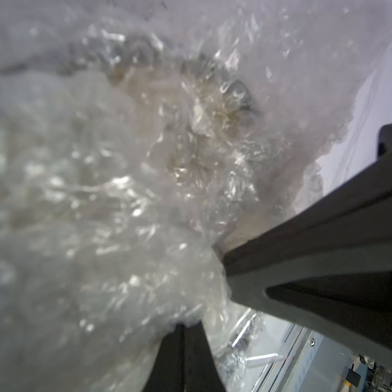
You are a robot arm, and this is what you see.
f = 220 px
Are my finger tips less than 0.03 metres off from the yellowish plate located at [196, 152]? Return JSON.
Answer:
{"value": false}
